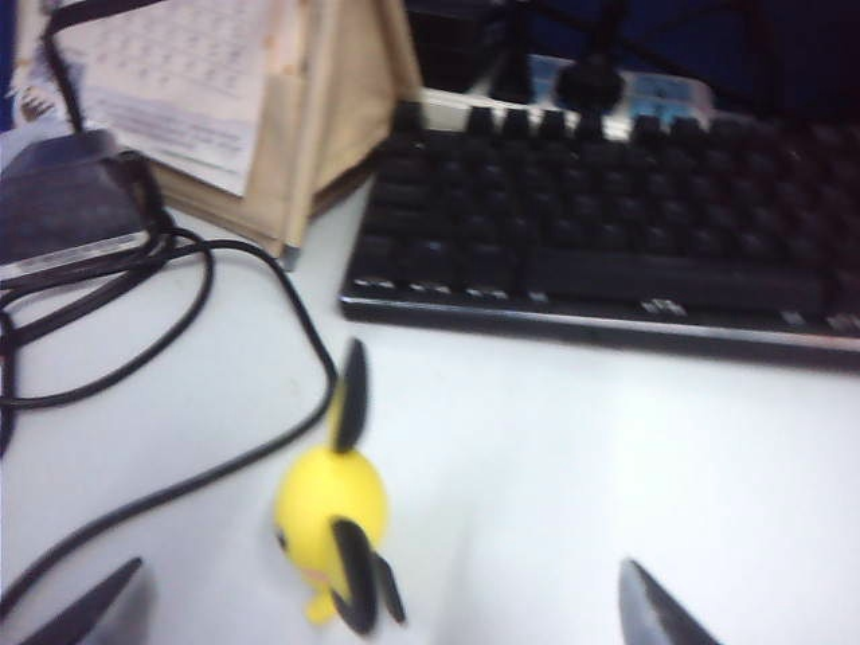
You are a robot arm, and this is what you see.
For alignment with the doll at pixel column 337, row 516, the direction of travel is left.
The Euclidean distance from the gripper fingertips to the black keyboard at pixel column 605, row 242 is 18.7cm.
To grasp the beige paper holder at pixel column 311, row 109, the jaws have to slide left.
Seen from the camera, the doll at pixel column 337, row 516 lies at a depth of 14.3cm.
The axial distance from the jaws to the beige paper holder at pixel column 311, row 109 is 20.8cm.
